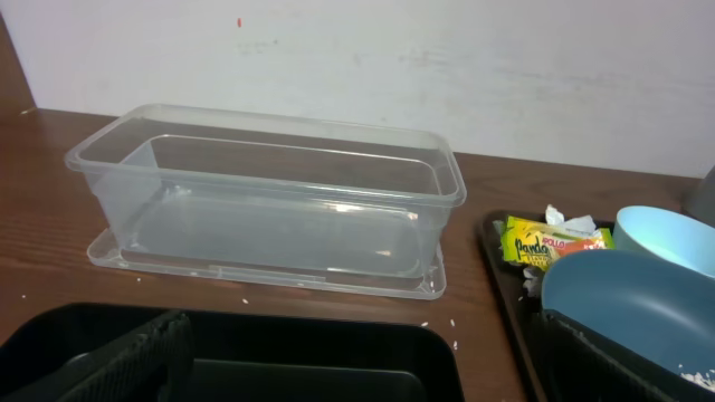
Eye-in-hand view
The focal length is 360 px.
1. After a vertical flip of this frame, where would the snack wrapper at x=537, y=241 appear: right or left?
right
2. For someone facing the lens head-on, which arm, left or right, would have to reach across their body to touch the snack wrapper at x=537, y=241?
right
